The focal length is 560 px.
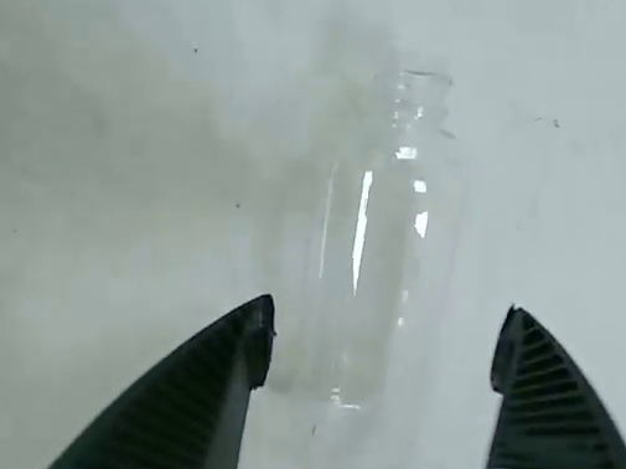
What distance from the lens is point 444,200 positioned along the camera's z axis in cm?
16.9

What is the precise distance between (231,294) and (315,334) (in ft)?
0.10

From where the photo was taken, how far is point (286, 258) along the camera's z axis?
0.565ft

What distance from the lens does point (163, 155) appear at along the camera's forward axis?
16.3 cm

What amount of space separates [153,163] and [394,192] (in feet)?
0.23

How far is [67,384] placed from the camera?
0.590ft

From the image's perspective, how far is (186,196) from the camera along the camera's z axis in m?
0.17

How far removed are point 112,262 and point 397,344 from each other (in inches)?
3.66

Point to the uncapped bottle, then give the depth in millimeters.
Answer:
(383, 272), 174 millimeters

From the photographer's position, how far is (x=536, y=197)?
0.17 m

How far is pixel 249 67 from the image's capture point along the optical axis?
0.16 metres

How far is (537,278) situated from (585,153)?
40 millimetres

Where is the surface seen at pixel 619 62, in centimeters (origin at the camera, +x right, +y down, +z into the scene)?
(8.7, -4.9, 16.1)

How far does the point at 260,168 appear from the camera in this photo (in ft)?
0.54

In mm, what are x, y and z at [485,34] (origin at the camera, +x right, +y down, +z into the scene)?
(48, -55, 158)
